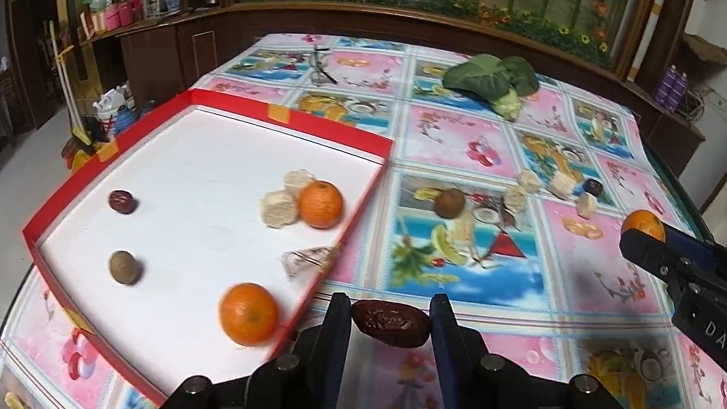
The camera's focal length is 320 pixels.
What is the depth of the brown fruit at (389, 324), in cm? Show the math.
Real size: about 1.6 cm
Edges: (387, 344), (393, 302)
Size in the image = sqrt((393 - 387)^2 + (344 - 302)^2) = 42 px
Depth = focal length * real size / size in the image = 320 * 1.6 / 42 = 12.2 cm
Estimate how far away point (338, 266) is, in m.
0.208
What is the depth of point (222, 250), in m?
0.192
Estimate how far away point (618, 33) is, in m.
0.932
